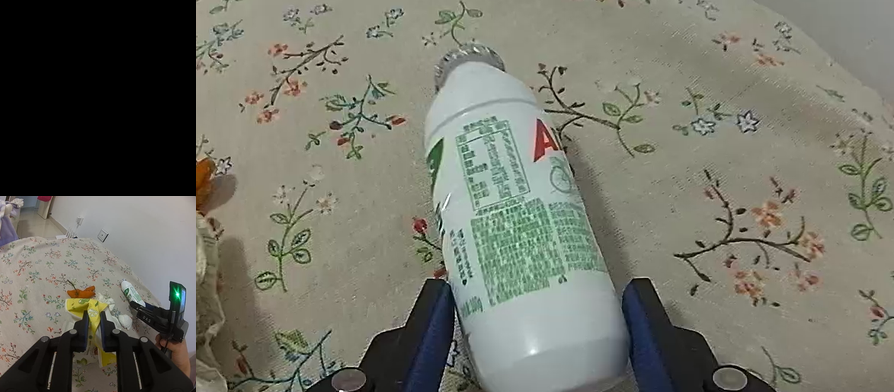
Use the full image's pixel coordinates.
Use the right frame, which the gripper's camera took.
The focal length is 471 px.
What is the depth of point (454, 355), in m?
0.13
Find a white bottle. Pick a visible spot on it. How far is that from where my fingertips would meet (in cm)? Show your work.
Where the fingertips would meet: pixel (543, 301), depth ~ 12.9 cm
White bottle: pixel (514, 217), depth ~ 11.7 cm
Forward = object depth - fingertip depth = 11.7 - 12.9 = -1.2 cm
Right of the fingertips ~ -0.7 cm
Down from the fingertips ~ -2.5 cm
Total distance = sqrt(forward**2 + right**2 + down**2) = sqrt((-1.2)**2 + (-0.7)**2 + (-2.5)**2) = 2.9 cm
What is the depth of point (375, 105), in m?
0.18
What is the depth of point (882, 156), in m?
0.15
